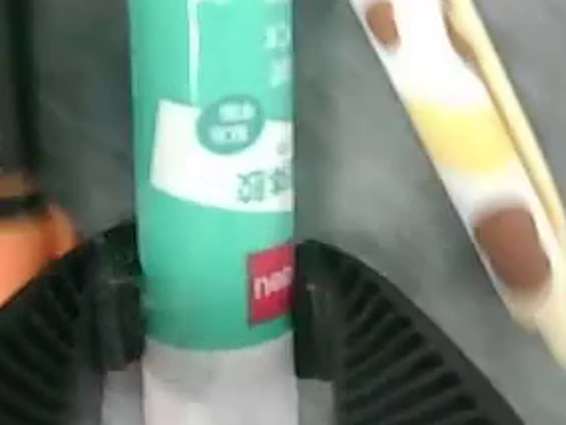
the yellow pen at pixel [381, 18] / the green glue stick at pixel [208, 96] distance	3cm.
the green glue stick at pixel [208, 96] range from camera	10cm.
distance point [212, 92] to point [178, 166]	1cm.
